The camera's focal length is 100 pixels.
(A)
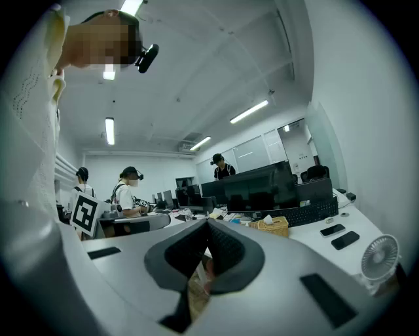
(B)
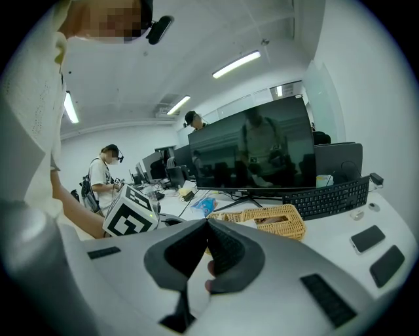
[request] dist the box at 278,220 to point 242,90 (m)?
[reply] approx. 3.18 metres
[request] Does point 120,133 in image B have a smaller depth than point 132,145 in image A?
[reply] yes
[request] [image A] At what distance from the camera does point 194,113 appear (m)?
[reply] approx. 3.04 metres
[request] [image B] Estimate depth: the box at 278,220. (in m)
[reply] approx. 0.25 metres
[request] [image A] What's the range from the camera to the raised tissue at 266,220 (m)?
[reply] approx. 0.53 metres
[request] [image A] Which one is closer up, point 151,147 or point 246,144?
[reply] point 246,144
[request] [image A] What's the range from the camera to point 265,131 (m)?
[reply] approx. 2.79 metres
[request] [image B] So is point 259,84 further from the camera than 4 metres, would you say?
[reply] no
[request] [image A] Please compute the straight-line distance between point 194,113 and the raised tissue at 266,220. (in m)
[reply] approx. 3.44 metres
